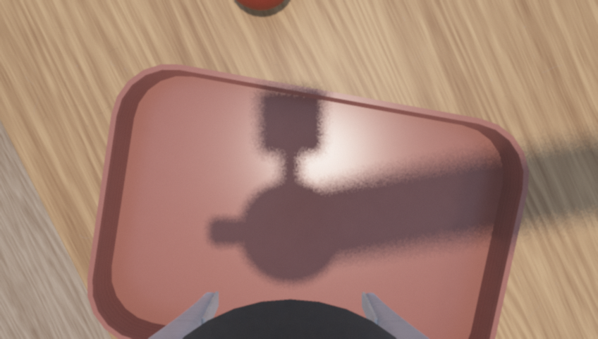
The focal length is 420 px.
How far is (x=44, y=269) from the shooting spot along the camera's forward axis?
1.157 meters

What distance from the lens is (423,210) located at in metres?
0.276

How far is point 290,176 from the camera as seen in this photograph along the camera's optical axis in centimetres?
27.6

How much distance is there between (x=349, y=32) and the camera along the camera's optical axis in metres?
0.272

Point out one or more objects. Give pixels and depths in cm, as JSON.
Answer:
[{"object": "tray", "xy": [300, 205], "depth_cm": 27.7}]

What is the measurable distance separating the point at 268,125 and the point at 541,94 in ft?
0.582

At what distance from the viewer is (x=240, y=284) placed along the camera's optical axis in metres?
0.281

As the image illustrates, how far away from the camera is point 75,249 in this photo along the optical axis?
0.285 metres

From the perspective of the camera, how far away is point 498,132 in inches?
9.70

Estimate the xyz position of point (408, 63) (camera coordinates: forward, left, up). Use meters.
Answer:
(0.272, -0.071, 0.068)

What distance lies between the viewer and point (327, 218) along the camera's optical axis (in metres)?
0.277

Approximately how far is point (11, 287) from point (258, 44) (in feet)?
4.074

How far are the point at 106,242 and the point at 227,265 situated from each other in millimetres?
78

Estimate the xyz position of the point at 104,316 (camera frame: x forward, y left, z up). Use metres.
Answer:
(0.260, 0.120, -0.091)

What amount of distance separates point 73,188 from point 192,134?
8.9cm
